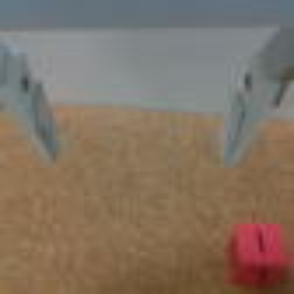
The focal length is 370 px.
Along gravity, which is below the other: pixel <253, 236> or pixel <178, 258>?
Pixel <178, 258>.
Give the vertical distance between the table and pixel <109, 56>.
0.052 meters.
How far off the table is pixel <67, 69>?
0.034 meters.
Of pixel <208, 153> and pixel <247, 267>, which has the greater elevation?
Pixel <247, 267>.
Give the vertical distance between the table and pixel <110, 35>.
0.076 meters.
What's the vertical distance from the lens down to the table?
0.284 meters.
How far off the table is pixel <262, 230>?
0.036 meters.
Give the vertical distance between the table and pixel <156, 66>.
0.046 meters.
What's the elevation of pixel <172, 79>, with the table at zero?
0.032 meters.
